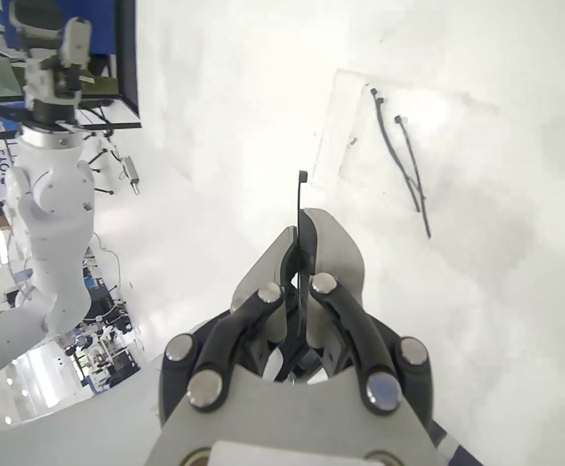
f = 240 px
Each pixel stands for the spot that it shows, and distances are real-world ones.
The distance from the spot at <421, 319> to the spot at <162, 238> is 258.7 cm.
The distance from the spot at <362, 98> to the spot at <113, 154> is 322.2 cm.
The distance from the spot at <277, 207> to the spot at <117, 271> is 455.8 cm.
The distance from the camera to the spot at <113, 154> is 264.8 cm.
Along the camera's viewing axis, the spot at <277, 207> is 29.8 cm out.
Compared with the spot at <421, 319>, the spot at <117, 271> is farther from the lens by 372.0 cm.
From the viewpoint of this photo, the spot at <481, 291> is 17.9 cm away.
